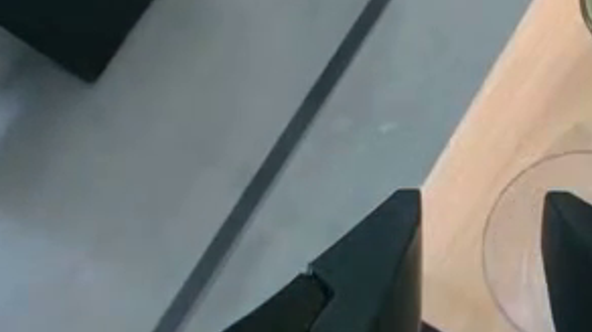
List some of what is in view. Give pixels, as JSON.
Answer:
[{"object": "glass cup", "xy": [522, 243]}]

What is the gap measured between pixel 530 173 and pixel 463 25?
5.028 ft

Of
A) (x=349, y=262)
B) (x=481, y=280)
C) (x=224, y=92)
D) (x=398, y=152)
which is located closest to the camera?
(x=349, y=262)

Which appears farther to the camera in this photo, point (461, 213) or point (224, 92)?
point (224, 92)

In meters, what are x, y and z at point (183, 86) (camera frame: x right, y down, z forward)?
(-0.376, -0.281, 2.362)

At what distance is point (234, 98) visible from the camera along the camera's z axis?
2.189 metres

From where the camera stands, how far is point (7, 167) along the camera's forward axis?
269.6cm

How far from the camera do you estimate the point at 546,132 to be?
35.8 centimetres

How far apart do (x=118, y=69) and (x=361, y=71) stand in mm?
1103

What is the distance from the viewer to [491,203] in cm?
36.1

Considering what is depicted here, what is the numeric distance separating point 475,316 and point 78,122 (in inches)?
95.86

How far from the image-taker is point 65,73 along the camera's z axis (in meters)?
2.803

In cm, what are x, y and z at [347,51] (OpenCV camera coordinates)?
(16.1, -35.2, 200.6)

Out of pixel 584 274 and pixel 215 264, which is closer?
pixel 584 274

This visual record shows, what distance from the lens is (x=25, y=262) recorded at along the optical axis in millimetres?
2360

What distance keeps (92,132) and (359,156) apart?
116.1 centimetres

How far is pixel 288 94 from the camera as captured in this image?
2.053m

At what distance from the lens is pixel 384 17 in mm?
1986
